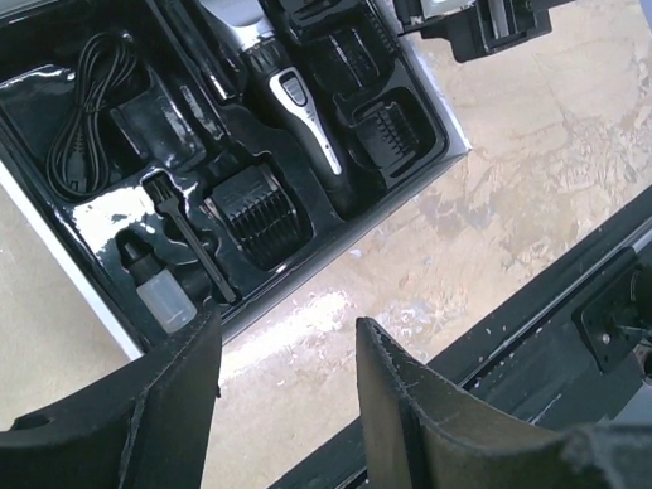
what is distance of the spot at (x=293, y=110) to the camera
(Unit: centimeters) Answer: 31.4 centimetres
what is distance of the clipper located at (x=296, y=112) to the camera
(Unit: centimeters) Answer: 31.4 centimetres
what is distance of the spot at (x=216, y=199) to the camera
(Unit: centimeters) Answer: 28.8 centimetres
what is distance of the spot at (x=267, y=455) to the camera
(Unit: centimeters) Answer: 33.3 centimetres
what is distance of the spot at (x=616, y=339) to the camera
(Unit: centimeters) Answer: 49.6 centimetres
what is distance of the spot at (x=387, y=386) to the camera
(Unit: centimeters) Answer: 9.1 centimetres
